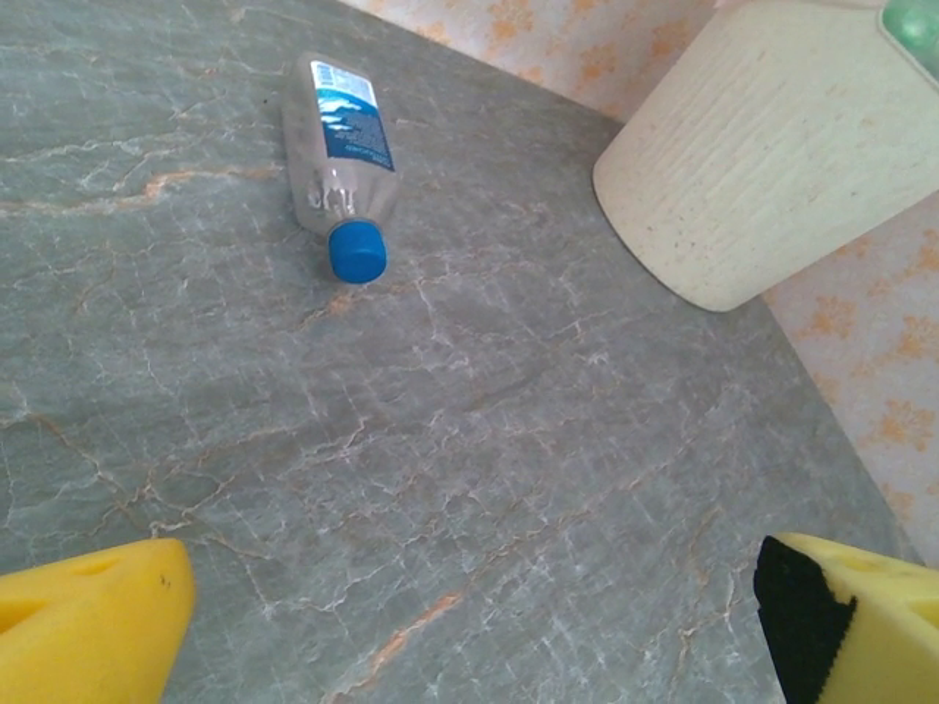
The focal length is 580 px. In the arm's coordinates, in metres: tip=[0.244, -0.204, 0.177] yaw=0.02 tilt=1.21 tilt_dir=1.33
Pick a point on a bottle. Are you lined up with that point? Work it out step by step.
Bottle: at (341, 167)
Going straight down, the gripper lands at: (212, 698)
Gap right in the picture ~ -0.011 m (as if seen from straight overhead; perspective puts the point's pixel right of the landing spot)
Gap up in the picture ~ 0.240 m
Picture right, in the arm's axes = (cos(yaw), sin(yaw)) = (cos(0.02), sin(0.02)) = (1.000, 0.020)
Picture up, in the arm's axes = (-sin(yaw), cos(yaw)) = (-0.020, 1.000)
Move = gap right * picture right + gap up * picture up = -0.011 * (1.000, 0.020) + 0.240 * (-0.020, 1.000) = (-0.016, 0.240) m
Goal = tip + move = (0.244, -0.204) + (-0.016, 0.240) = (0.228, 0.036) m
Distance to move = sqrt((-0.016)**2 + 0.240**2) = 0.241 m
Lined up (within 0.02 m)? 0.241 >= 0.02, so no
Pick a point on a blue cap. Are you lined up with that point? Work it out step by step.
Blue cap: at (357, 245)
Going straight down, the gripper lands at: (212, 698)
Gap right in the picture ~ 0.009 m
Gap up in the picture ~ 0.202 m
Picture right, in the arm's axes = (cos(yaw), sin(yaw)) = (cos(0.02), sin(0.02)) = (1.000, 0.020)
Picture up, in the arm's axes = (-sin(yaw), cos(yaw)) = (-0.020, 1.000)
Move = gap right * picture right + gap up * picture up = 0.009 * (1.000, 0.020) + 0.202 * (-0.020, 1.000) = (0.005, 0.202) m
Goal = tip + move = (0.244, -0.204) + (0.005, 0.202) = (0.249, -0.002) m
Distance to move = sqrt(0.005**2 + 0.202**2) = 0.202 m
Lined up (within 0.02 m)? 0.202 >= 0.02, so no
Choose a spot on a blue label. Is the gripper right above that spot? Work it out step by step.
Blue label: at (354, 128)
Going straight down, the gripper lands at: (212, 698)
Gap right in the picture ~ -0.011 m (as if seen from straight overhead; perspective puts the point's pixel right of the landing spot)
Gap up in the picture ~ 0.274 m
Picture right, in the arm's axes = (cos(yaw), sin(yaw)) = (cos(0.02), sin(0.02)) = (1.000, 0.020)
Picture up, in the arm's axes = (-sin(yaw), cos(yaw)) = (-0.020, 1.000)
Move = gap right * picture right + gap up * picture up = -0.011 * (1.000, 0.020) + 0.274 * (-0.020, 1.000) = (-0.016, 0.274) m
Goal = tip + move = (0.244, -0.204) + (-0.016, 0.274) = (0.228, 0.070) m
Distance to move = sqrt((-0.016)**2 + 0.274**2) = 0.274 m
Lined up (within 0.02 m)? 0.274 >= 0.02, so no
